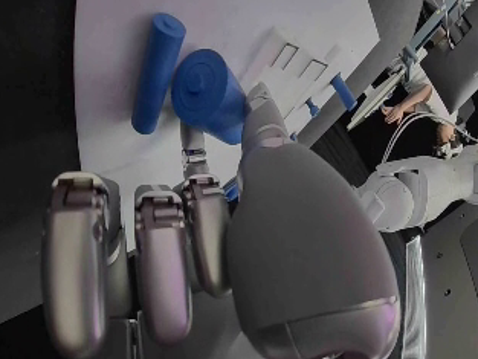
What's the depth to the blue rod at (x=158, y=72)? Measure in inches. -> 3.0 inches
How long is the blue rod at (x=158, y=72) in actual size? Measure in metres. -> 0.049 metres
